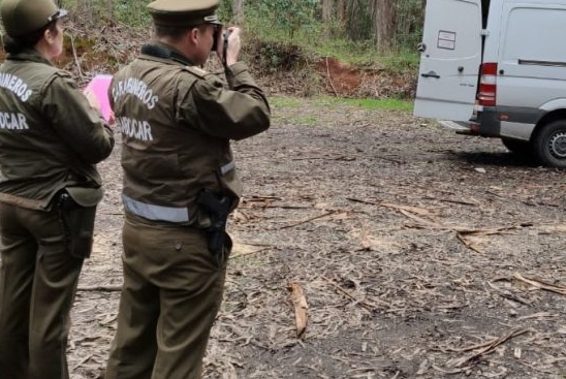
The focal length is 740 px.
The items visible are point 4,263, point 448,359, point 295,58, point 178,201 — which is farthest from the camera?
point 295,58

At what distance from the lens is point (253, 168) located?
31.4 ft

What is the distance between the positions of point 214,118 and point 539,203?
6.14 m

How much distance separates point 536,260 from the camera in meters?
5.83

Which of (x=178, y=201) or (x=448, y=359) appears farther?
(x=448, y=359)

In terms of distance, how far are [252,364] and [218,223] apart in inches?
63.0

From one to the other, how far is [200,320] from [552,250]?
4.19 metres

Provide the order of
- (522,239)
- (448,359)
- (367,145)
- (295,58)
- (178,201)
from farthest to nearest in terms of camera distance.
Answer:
(295,58) → (367,145) → (522,239) → (448,359) → (178,201)

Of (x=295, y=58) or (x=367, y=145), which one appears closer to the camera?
(x=367, y=145)

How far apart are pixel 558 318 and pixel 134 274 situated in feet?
9.62

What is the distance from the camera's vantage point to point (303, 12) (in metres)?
22.5

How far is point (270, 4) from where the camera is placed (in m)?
22.7

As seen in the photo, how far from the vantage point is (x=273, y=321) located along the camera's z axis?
4674 millimetres

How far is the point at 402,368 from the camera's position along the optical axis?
4041 mm

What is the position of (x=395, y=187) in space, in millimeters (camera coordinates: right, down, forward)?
(1305, -23, 8591)

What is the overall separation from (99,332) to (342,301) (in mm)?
1510

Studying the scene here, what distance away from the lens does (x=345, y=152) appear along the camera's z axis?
11034 millimetres

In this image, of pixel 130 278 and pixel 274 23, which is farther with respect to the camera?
pixel 274 23

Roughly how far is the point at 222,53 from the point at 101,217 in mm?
4564

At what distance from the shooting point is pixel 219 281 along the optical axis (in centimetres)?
285

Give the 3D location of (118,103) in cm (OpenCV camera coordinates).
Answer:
(-62, -33, 293)

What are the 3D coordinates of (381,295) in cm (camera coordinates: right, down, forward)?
(67, 72, 505)

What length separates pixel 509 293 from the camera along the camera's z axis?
5078 millimetres
